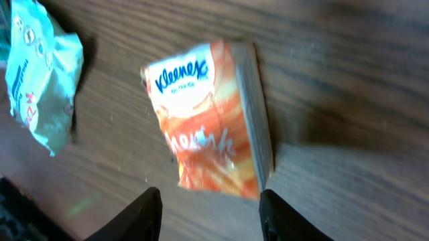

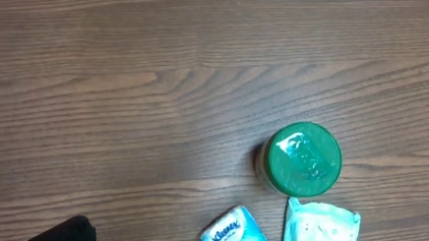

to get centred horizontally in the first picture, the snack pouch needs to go right.
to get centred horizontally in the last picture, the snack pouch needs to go left.
